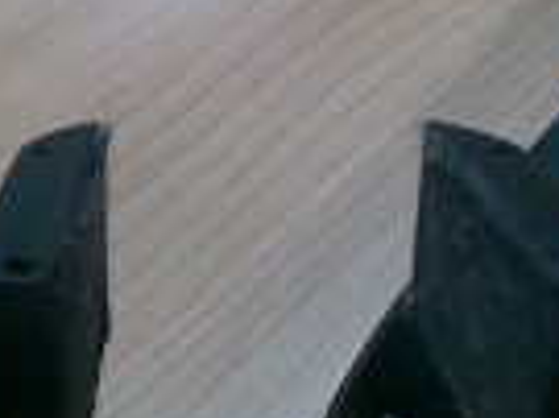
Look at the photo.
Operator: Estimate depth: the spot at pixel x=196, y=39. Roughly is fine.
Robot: Roughly 27 cm
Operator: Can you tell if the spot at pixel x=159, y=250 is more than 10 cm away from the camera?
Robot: Yes
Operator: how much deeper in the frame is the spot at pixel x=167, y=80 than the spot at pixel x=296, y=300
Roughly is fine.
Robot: Roughly 4 cm
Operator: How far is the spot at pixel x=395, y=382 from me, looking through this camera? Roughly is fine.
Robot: Roughly 15 cm
